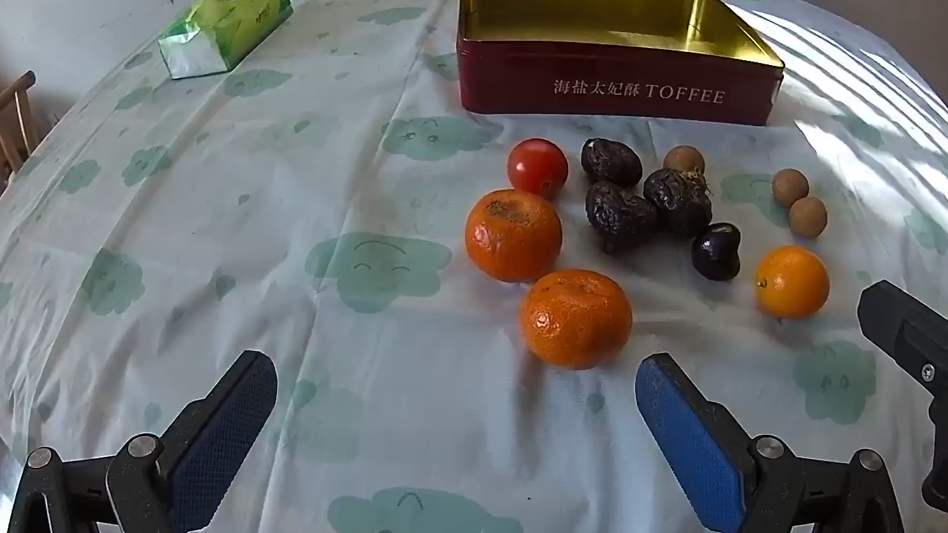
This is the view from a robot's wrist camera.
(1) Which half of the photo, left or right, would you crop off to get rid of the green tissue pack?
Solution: left
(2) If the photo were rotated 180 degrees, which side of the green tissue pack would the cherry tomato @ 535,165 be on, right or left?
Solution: left
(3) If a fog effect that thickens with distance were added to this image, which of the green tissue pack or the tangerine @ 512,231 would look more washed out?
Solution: the green tissue pack
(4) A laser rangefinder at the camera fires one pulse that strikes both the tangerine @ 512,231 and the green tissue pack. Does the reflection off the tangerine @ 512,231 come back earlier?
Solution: yes
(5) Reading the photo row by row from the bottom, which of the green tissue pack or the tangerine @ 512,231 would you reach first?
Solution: the tangerine
